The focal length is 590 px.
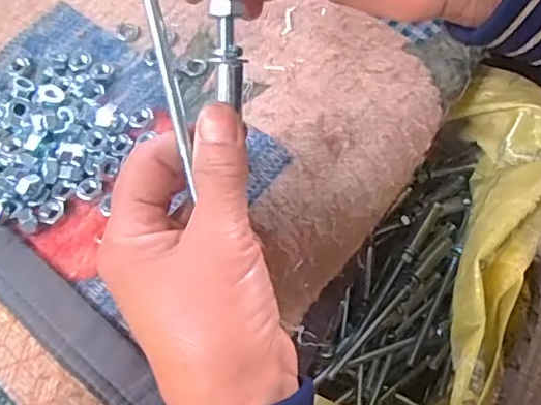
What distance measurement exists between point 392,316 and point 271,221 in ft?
0.496

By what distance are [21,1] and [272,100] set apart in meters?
0.184

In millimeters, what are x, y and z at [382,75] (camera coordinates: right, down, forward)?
(65, -73, 340)

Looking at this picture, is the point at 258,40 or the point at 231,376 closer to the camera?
the point at 231,376

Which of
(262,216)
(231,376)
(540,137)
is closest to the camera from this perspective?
(231,376)

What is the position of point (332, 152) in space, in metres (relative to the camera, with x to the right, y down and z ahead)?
(0.034, -0.028, 0.324)

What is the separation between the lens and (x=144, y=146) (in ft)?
0.771

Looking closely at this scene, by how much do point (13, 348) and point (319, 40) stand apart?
23.4 centimetres

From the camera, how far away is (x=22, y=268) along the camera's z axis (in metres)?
0.293

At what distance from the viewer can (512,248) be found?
14.76 inches

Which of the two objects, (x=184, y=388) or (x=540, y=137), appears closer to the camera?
(x=184, y=388)

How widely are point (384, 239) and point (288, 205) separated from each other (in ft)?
0.544

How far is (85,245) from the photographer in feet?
0.995

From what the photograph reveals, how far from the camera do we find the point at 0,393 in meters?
0.263

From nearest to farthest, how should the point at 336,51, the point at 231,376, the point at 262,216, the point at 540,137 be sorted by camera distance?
the point at 231,376
the point at 262,216
the point at 336,51
the point at 540,137

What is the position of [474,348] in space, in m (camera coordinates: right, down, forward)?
(0.112, 0.080, 0.322)

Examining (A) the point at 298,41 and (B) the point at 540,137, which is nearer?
(A) the point at 298,41

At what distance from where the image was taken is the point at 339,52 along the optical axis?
1.124 feet

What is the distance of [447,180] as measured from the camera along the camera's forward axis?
49.9 centimetres

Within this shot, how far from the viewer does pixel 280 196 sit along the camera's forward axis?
1.014 feet

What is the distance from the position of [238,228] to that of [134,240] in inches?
1.58

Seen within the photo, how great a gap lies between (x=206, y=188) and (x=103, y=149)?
12.0 cm

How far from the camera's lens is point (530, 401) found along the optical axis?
45.0cm
